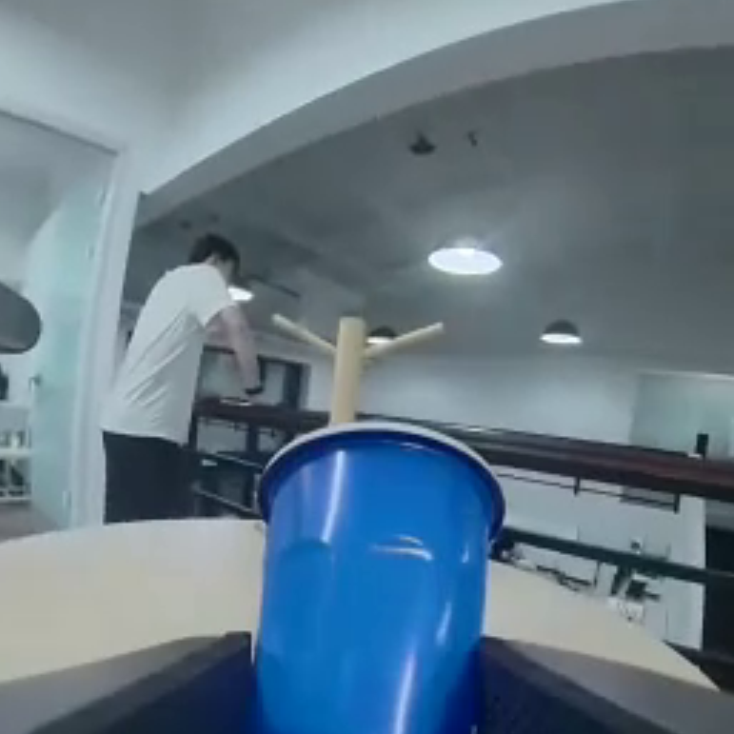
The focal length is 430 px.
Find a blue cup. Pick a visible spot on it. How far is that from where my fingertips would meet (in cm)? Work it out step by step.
Where the fingertips would meet: pixel (343, 631), depth: about 10.7 cm
Blue cup: pixel (369, 609), depth: about 10.0 cm
Forward = object depth - fingertip depth = 10.0 - 10.7 = -0.7 cm
Right of the fingertips: about 0.7 cm
Down from the fingertips: about -0.9 cm
Total distance = sqrt(forward^2 + right^2 + down^2) = sqrt((-0.7)^2 + 0.7^2 + (-0.9)^2) = 1.3 cm
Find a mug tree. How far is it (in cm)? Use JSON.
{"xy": [352, 364], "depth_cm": 34.5}
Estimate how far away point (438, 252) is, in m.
2.783
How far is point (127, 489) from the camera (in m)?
1.652
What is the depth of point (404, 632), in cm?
9.8
